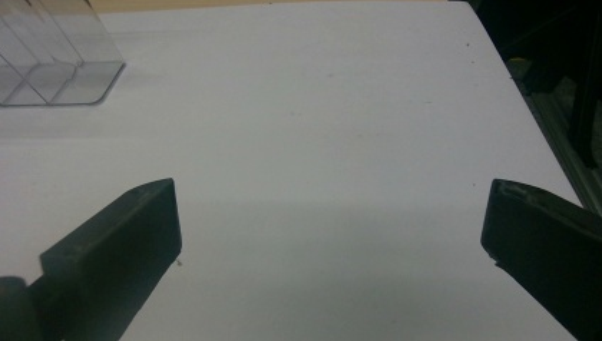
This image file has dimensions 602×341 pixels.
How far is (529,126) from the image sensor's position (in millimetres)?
205

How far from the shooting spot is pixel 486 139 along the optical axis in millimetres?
200

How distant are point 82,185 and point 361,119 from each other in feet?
0.632

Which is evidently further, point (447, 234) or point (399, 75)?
point (399, 75)

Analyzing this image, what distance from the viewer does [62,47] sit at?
23.8cm

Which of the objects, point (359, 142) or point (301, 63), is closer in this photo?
point (359, 142)

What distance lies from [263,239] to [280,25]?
22.0 cm

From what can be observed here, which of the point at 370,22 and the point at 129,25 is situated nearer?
the point at 370,22

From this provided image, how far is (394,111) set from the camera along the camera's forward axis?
0.728 ft

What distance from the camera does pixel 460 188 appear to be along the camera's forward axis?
18.1 cm

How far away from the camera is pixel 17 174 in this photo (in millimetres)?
213

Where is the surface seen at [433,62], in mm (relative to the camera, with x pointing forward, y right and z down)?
(251, 107, -88)

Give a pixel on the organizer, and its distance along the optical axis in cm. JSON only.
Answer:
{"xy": [48, 63], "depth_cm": 23.8}

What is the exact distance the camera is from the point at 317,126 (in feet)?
0.716

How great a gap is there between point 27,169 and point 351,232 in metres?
0.225

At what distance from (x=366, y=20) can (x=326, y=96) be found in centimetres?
11.1

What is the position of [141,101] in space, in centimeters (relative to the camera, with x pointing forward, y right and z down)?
(24.9, -12.9, -5.6)

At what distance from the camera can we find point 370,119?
0.219m
